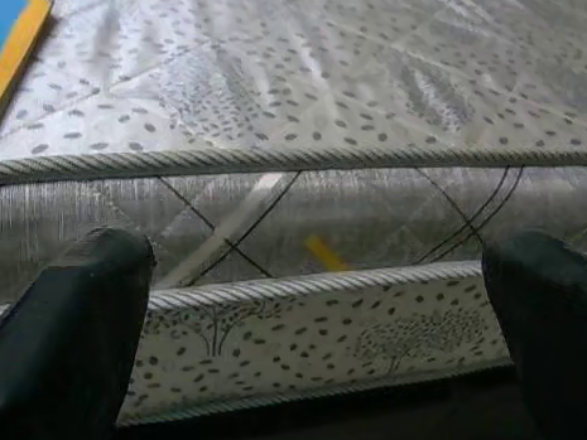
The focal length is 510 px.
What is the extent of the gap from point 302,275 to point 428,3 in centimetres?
34.7

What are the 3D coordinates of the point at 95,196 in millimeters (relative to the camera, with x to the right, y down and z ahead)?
(-94, -11, 242)

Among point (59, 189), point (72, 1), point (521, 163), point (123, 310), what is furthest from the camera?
point (72, 1)

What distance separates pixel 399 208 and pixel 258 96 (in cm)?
11.2

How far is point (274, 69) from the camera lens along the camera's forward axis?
1.143 feet

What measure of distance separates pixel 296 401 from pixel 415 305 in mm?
122

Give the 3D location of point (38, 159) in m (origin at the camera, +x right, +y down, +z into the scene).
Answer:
(-0.117, -0.028, 0.233)

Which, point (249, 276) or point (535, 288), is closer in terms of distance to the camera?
point (535, 288)

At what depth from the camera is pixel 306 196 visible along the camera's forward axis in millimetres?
274

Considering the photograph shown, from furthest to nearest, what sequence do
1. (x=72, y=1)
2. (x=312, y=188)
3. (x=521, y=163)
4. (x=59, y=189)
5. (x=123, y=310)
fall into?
(x=72, y=1) > (x=521, y=163) > (x=312, y=188) > (x=59, y=189) > (x=123, y=310)

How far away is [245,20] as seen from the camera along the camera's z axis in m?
0.399

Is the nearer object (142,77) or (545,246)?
(545,246)

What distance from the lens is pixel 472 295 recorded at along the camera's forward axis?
1.111 feet

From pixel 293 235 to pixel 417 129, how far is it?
0.364 feet

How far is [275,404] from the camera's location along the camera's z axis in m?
0.375

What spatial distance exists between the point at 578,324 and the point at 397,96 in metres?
0.295

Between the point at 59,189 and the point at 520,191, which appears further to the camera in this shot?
the point at 520,191

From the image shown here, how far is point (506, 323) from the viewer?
0.096m

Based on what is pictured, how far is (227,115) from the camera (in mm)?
298

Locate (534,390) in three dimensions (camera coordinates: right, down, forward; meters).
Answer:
(0.040, 0.028, 0.086)

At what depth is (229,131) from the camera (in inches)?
11.24

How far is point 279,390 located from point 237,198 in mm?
165

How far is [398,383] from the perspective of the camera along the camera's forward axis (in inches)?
15.91
